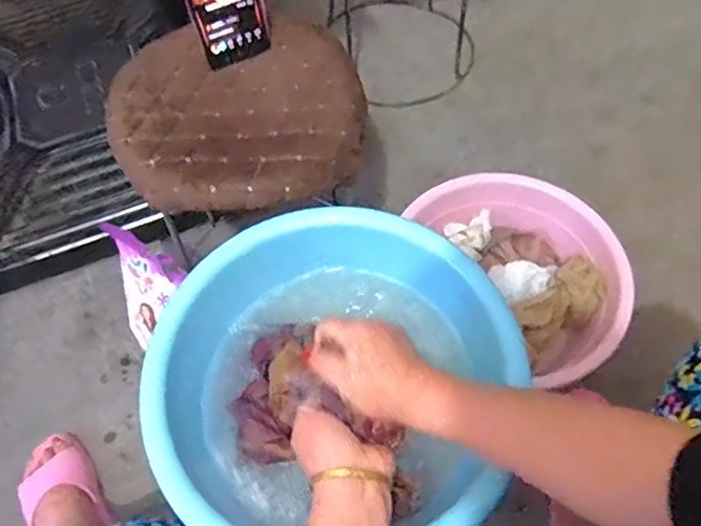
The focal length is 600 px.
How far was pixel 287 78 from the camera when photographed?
2.301ft

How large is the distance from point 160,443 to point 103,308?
2.039 feet

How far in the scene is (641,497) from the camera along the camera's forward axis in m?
0.379

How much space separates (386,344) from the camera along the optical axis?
48.5 centimetres

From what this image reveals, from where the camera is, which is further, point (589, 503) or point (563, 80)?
point (563, 80)

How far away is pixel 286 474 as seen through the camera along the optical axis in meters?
0.569

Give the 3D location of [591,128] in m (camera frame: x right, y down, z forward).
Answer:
(0.523, -0.293, 1.307)

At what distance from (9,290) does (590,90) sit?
4.125 feet

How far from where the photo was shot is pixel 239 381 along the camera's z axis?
0.627m

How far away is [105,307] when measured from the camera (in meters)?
1.066

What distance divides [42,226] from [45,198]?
6.0cm

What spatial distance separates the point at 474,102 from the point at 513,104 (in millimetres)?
87

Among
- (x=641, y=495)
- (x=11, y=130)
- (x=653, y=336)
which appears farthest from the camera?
(x=11, y=130)

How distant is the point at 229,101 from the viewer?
2.217 feet

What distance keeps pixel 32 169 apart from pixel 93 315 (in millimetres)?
300

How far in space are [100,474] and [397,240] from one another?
611 millimetres

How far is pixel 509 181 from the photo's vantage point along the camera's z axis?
978 mm

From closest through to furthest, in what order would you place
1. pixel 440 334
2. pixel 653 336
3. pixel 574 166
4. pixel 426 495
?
1. pixel 426 495
2. pixel 440 334
3. pixel 653 336
4. pixel 574 166

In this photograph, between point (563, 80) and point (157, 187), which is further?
point (563, 80)

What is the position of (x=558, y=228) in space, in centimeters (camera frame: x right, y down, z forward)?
(33.7, -5.6, 97.2)

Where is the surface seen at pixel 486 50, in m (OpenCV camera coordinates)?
(0.302, -0.474, 1.334)

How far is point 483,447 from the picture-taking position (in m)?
0.444

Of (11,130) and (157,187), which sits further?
(11,130)
